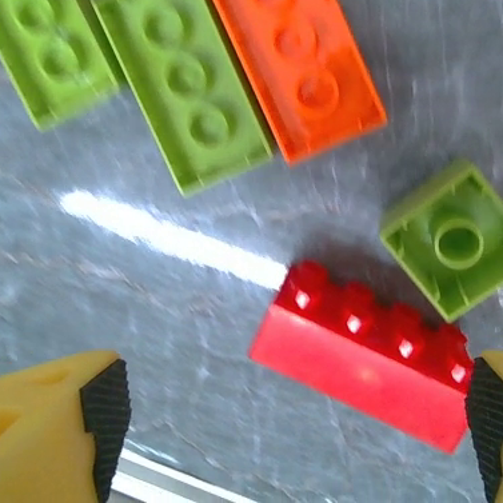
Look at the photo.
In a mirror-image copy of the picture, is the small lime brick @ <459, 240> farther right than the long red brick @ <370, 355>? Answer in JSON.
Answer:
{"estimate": "no"}
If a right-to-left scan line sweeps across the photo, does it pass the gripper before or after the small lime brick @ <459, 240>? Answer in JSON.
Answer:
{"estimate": "after"}
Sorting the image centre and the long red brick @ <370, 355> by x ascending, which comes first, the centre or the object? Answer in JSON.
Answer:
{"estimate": "the centre"}
